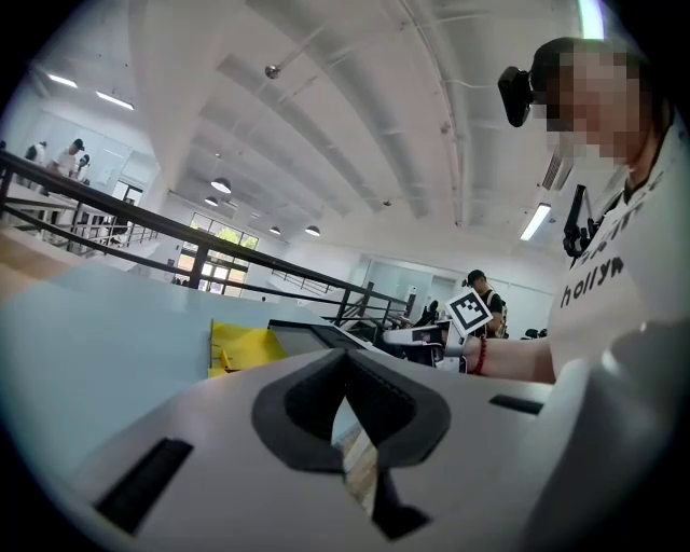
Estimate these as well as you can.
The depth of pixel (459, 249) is 3.65 m.
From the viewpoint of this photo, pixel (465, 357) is 0.23 m away.
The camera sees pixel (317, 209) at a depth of 5.78 m.
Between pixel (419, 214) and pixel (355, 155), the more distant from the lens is pixel (419, 214).
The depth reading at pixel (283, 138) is 2.95 m.
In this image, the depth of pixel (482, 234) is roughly 3.38 m.
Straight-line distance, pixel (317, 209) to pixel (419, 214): 3.58 m.
